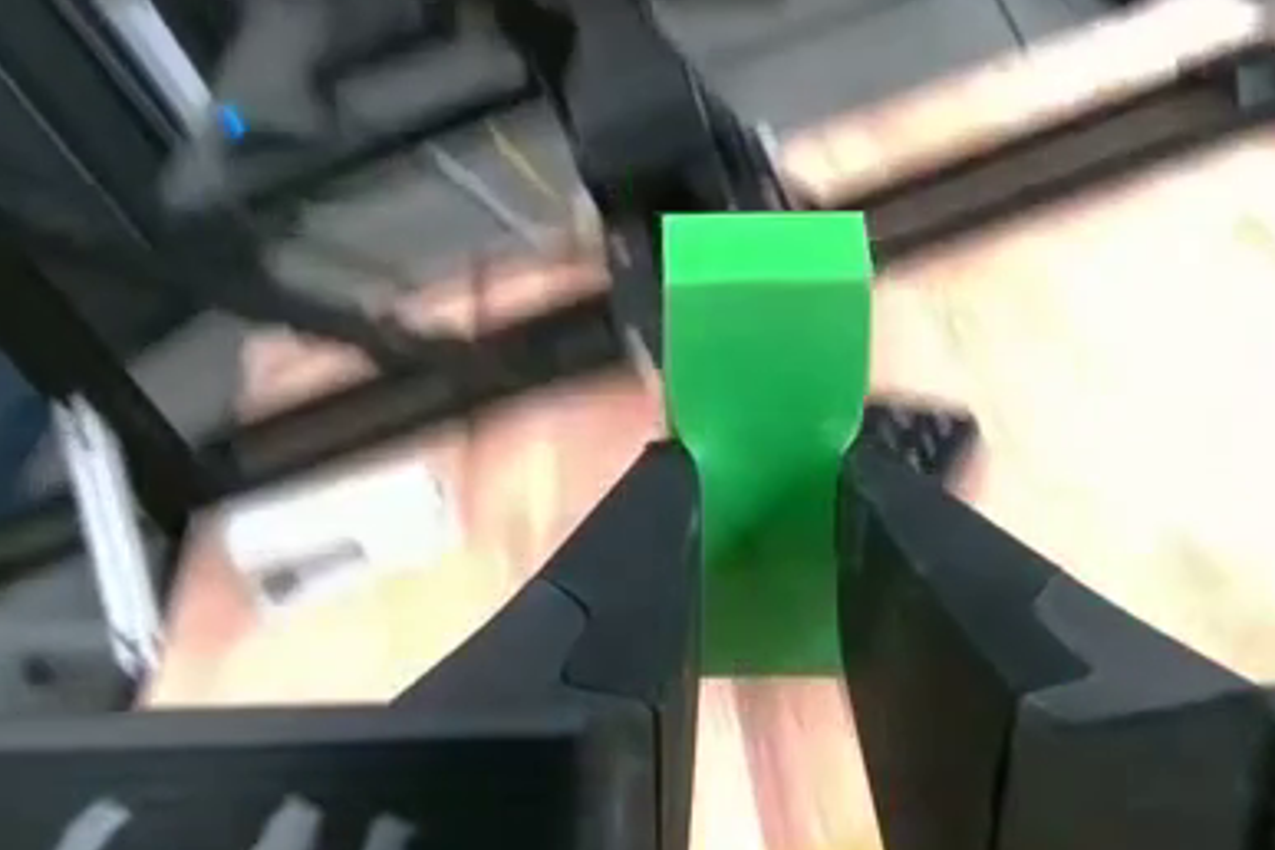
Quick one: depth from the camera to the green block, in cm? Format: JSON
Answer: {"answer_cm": 10.1}
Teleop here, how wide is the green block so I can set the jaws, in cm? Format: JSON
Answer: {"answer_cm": 1.6}
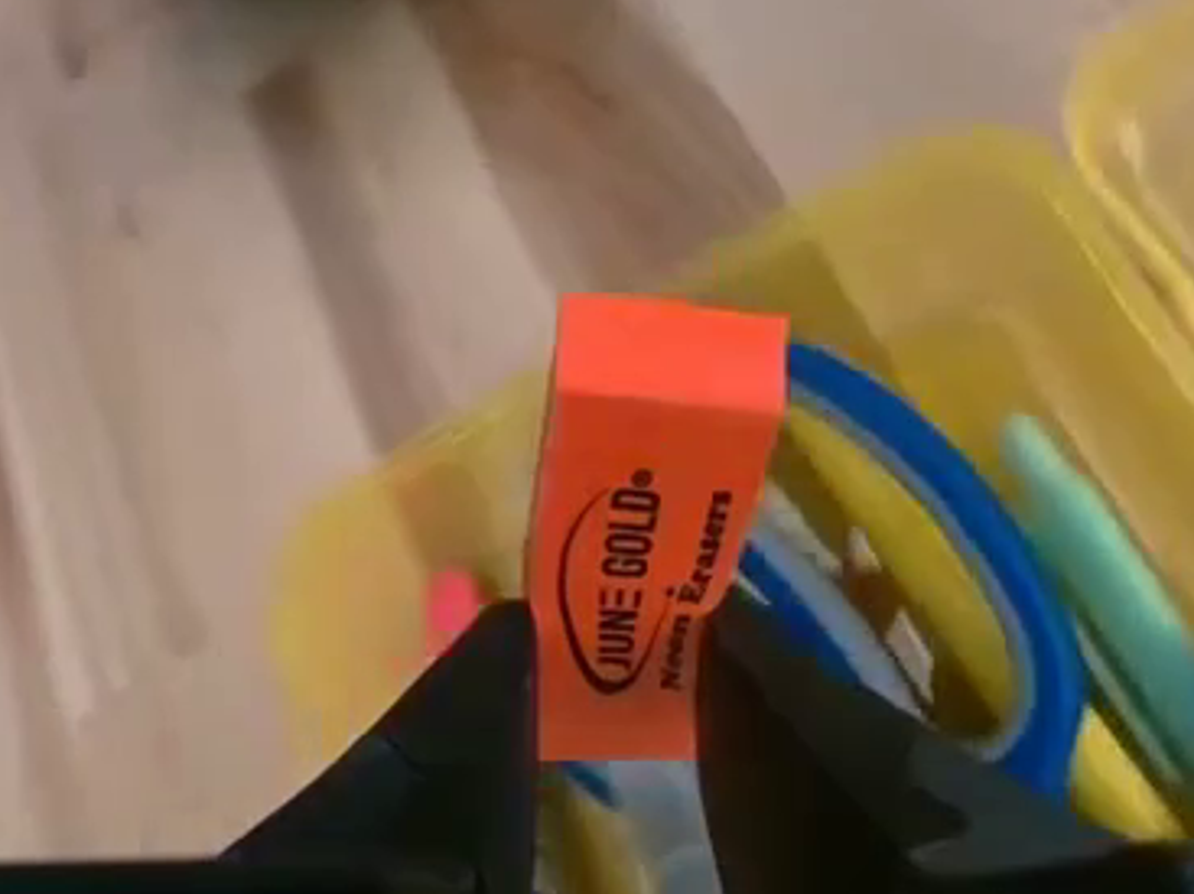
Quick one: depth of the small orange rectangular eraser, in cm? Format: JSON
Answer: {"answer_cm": 8.5}
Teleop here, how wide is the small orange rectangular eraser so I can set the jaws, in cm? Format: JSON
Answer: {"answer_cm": 1.8}
